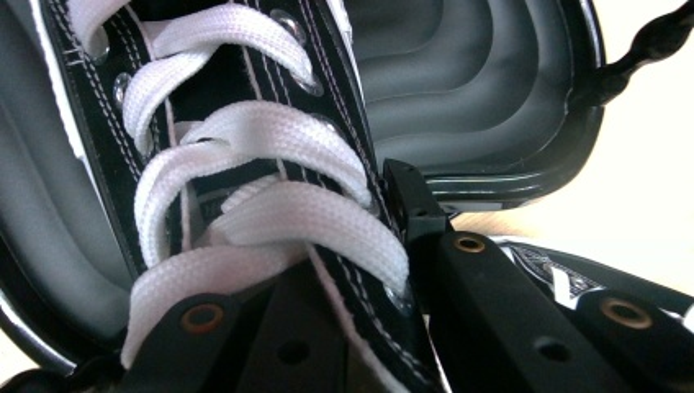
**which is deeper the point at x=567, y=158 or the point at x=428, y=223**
the point at x=567, y=158

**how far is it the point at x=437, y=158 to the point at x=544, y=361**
155 mm

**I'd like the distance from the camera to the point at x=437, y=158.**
196 mm

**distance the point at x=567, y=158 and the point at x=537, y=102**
41 mm

